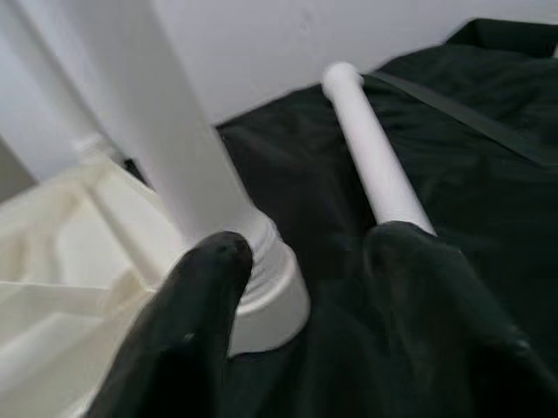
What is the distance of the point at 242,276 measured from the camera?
8.5cm

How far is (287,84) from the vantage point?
534 mm

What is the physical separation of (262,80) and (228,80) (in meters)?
0.050

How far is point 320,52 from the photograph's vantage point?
1.713ft

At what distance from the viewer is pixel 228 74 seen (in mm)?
519

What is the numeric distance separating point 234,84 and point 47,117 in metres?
0.263

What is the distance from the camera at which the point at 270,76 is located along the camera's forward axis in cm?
52.7

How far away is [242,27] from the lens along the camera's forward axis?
0.499 m

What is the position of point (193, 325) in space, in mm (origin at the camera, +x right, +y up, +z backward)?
(-15, -21, -61)

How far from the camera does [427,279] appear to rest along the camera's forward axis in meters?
0.070

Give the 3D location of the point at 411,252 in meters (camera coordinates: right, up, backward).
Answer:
(0.028, -0.010, -0.076)

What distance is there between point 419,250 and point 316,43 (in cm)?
50.6

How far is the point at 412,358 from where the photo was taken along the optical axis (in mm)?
73

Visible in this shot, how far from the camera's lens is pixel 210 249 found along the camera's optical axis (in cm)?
8.4

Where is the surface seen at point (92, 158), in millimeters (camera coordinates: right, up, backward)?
(-263, 66, -506)
